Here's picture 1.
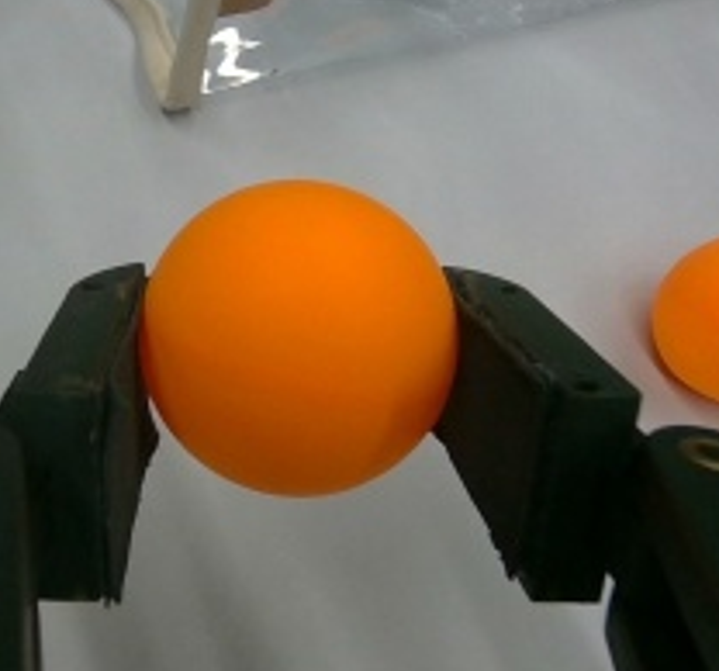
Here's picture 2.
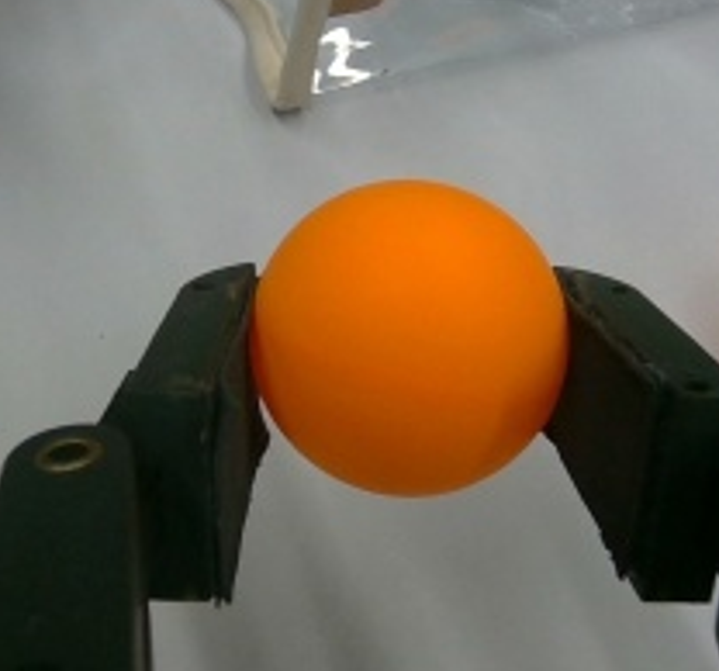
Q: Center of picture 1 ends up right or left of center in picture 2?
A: Right.
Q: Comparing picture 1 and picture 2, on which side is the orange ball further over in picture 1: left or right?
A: Left.
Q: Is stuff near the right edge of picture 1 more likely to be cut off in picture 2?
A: Yes.
